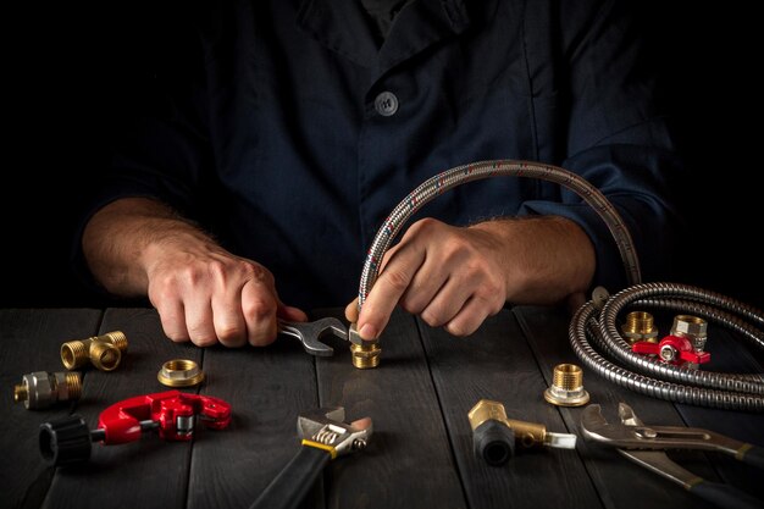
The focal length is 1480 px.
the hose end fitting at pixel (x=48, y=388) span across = 3 cm.
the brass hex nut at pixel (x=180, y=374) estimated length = 4 cm.
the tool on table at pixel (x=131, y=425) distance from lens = 111 cm.
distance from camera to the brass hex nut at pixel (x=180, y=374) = 121 cm.
